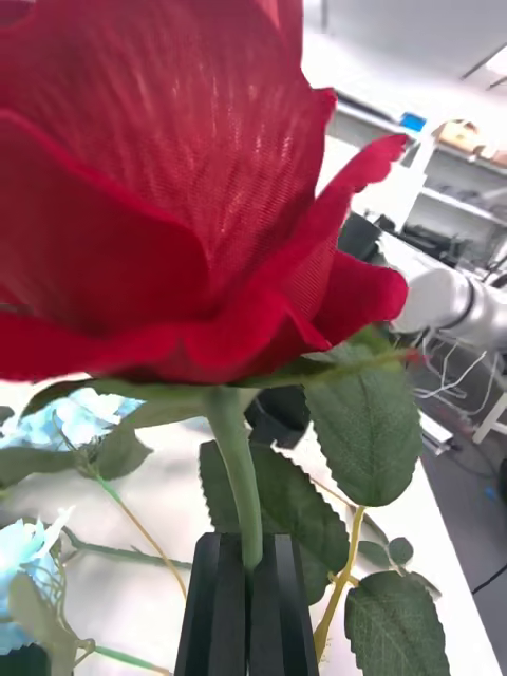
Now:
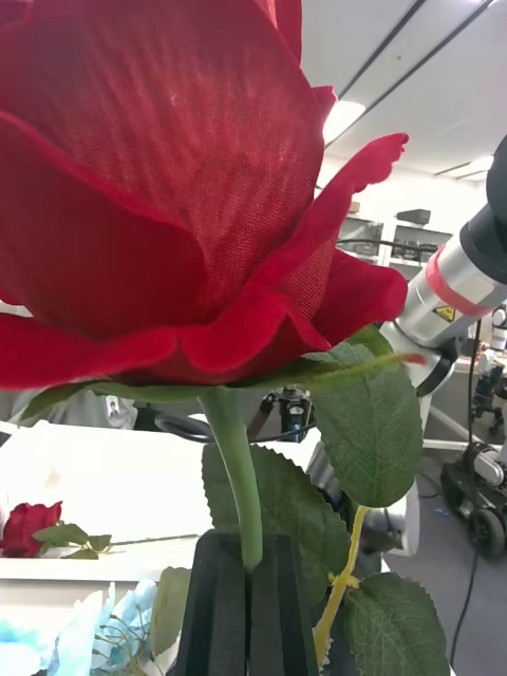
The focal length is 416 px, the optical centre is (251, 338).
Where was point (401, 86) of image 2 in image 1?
out of view
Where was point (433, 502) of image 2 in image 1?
[487, 483]
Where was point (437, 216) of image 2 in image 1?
out of view
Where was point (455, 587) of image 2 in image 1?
[479, 560]
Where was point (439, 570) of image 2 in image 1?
[468, 541]
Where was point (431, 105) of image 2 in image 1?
out of view
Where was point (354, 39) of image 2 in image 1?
out of view
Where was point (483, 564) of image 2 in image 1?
out of view
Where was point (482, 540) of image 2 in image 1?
out of view
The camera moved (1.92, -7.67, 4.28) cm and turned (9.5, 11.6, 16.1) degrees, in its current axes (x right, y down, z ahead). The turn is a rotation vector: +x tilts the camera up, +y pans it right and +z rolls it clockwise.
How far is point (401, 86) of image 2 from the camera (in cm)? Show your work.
Same point in image 1: out of view, so can't triangulate
Depth by eye ≈ 328.1 cm
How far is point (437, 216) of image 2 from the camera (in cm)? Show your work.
Same point in image 1: out of view, so can't triangulate
Depth by eye ≈ 491.2 cm
